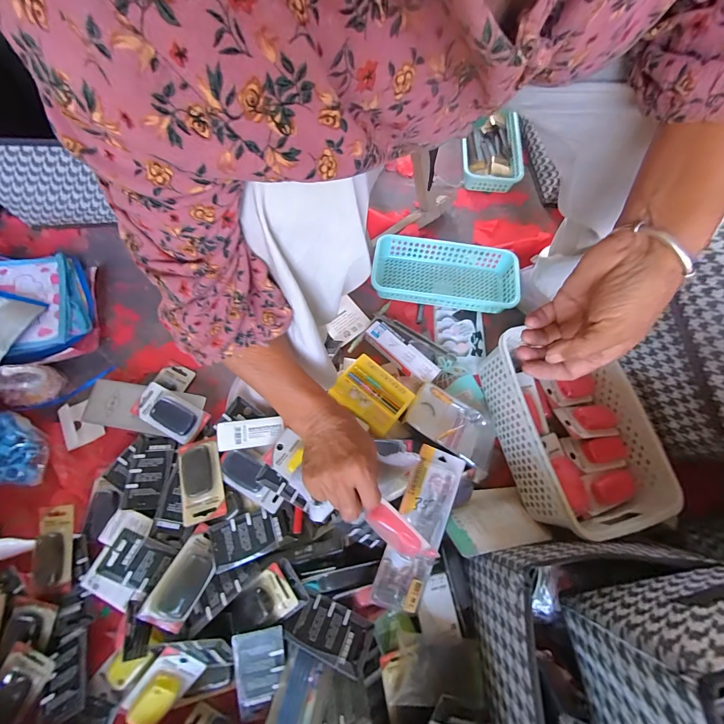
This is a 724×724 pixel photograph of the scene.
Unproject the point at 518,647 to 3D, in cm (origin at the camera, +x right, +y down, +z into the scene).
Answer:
(15.8, 28.8, 33.7)

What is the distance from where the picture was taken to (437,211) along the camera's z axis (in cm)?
71.0

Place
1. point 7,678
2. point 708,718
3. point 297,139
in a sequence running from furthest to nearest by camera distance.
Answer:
point 7,678 → point 708,718 → point 297,139

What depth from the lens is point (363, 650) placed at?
400 mm

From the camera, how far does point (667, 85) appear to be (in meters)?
0.22

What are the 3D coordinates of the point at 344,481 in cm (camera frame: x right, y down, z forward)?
(-1.6, 11.4, 32.0)

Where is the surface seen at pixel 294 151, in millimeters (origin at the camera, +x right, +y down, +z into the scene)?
(-32, -101, 161)

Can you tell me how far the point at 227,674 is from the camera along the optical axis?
0.44 m

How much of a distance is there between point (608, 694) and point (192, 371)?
2.125ft

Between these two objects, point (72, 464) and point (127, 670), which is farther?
point (72, 464)

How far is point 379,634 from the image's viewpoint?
0.44m

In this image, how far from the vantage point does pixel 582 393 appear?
53.9 centimetres

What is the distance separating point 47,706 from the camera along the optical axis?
39.7cm

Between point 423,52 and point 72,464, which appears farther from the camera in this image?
point 72,464

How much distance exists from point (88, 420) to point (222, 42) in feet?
1.93

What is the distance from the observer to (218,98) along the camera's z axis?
0.441 ft

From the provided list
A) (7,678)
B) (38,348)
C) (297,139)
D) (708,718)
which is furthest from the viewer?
(38,348)

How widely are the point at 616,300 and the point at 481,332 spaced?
0.40 m

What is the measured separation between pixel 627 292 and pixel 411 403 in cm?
34.5

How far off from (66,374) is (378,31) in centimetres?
66.9

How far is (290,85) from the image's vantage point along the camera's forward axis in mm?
143

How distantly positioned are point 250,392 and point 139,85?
0.45 metres

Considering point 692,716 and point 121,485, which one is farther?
point 121,485
